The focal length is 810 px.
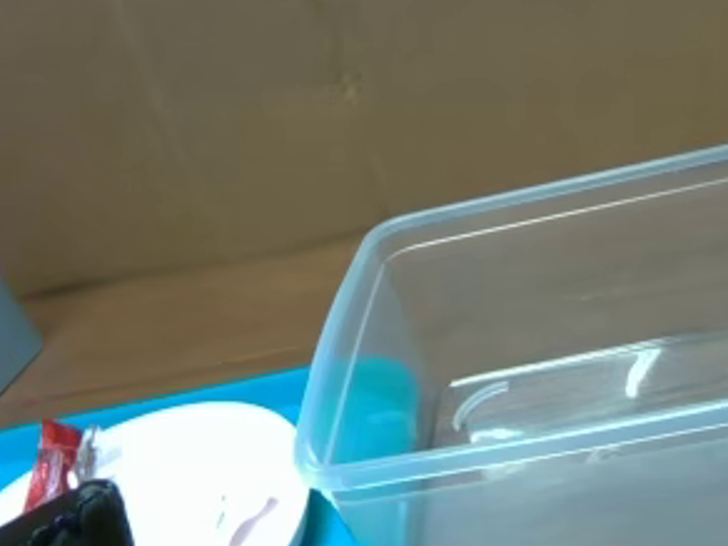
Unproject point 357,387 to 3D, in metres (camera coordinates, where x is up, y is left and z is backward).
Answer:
(-0.045, 0.001, -0.326)

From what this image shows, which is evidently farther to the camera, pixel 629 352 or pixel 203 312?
pixel 203 312

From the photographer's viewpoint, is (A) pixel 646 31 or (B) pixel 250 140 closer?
(A) pixel 646 31

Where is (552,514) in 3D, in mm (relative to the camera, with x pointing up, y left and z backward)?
(-82, -64, -270)

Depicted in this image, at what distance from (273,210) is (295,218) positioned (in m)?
0.019

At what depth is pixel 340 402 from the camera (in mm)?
306

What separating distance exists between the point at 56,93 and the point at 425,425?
424 millimetres

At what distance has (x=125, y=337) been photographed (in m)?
0.630

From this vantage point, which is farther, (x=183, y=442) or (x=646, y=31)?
(x=646, y=31)

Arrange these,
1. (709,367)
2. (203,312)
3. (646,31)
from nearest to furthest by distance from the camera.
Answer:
(709,367) < (646,31) < (203,312)

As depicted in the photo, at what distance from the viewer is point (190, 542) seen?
397mm

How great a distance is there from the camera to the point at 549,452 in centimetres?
24.8

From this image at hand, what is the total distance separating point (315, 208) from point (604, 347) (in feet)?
1.020

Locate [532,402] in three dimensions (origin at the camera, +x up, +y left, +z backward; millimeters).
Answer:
(-65, -85, -403)

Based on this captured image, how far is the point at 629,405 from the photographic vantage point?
1.237 feet

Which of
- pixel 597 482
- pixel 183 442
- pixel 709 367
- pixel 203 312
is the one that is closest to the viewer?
pixel 597 482

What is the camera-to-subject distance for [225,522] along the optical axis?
15.71 inches

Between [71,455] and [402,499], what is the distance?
0.225m

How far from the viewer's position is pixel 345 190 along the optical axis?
0.656 meters

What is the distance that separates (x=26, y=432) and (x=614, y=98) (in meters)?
0.442

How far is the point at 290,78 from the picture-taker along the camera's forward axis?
617 millimetres

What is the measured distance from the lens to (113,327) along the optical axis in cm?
65.5
